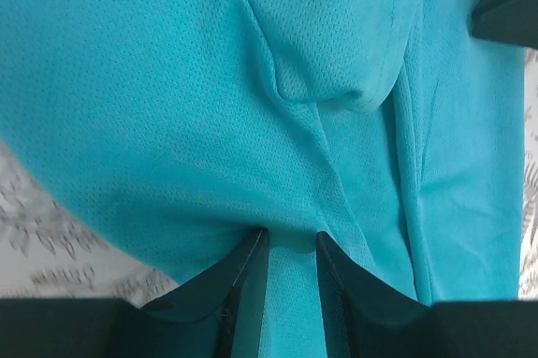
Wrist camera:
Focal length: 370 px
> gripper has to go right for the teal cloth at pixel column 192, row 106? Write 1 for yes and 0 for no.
0
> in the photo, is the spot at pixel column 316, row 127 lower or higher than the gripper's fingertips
higher
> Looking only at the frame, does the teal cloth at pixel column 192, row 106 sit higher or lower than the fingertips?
higher
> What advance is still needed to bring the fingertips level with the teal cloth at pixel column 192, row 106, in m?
0.011 metres
